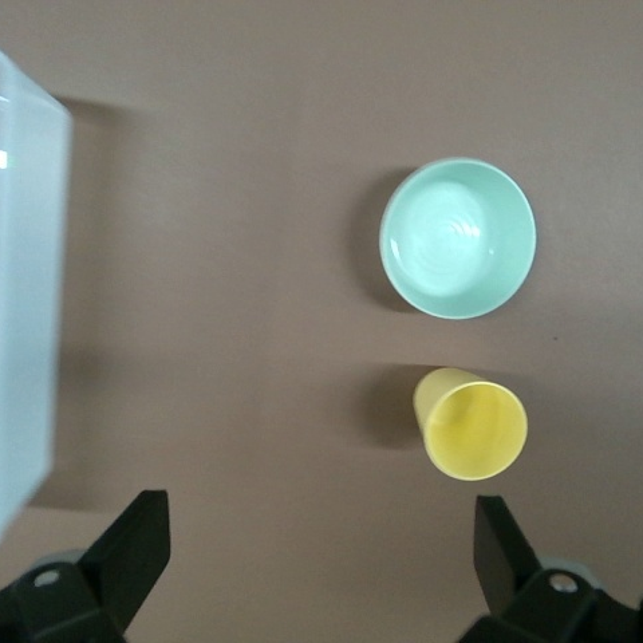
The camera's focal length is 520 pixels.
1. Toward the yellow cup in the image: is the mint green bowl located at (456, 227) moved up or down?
Down
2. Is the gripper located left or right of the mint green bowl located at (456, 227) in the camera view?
Left
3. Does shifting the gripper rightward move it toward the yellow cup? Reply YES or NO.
YES
